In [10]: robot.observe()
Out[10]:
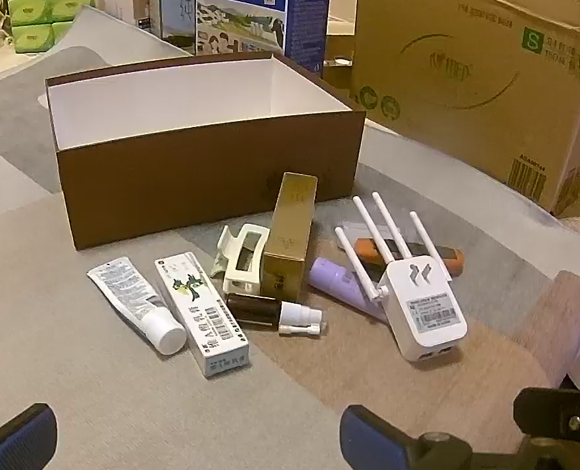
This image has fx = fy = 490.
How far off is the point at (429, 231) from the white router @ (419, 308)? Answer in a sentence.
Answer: Measured point to point, the white router @ (419, 308) and the point at (429, 231) are 19.0 centimetres apart.
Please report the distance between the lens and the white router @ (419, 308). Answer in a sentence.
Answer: From the viewpoint of this photo, the white router @ (419, 308) is 40.9 centimetres away.
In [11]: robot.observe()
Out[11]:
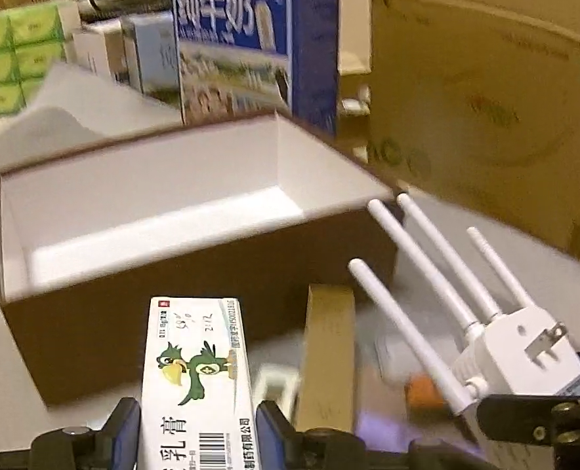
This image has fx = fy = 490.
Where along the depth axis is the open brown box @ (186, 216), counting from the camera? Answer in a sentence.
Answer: The distance between the lens and the open brown box @ (186, 216) is 58.8 centimetres.
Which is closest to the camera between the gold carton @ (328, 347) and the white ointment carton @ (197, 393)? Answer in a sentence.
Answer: In the comparison between the gold carton @ (328, 347) and the white ointment carton @ (197, 393), the closer to the camera is the white ointment carton.
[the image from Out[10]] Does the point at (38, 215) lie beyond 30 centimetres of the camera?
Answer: Yes
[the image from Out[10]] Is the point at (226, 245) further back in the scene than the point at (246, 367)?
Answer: Yes
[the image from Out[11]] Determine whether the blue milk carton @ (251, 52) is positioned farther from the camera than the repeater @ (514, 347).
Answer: Yes
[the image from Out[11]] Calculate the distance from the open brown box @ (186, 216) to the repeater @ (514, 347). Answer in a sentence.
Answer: A string stretched from the open brown box @ (186, 216) to the repeater @ (514, 347) would measure 46.3 centimetres.
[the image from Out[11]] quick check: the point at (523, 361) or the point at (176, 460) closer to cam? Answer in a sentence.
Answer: Of the point at (523, 361) and the point at (176, 460), the lower depth value goes to the point at (176, 460).
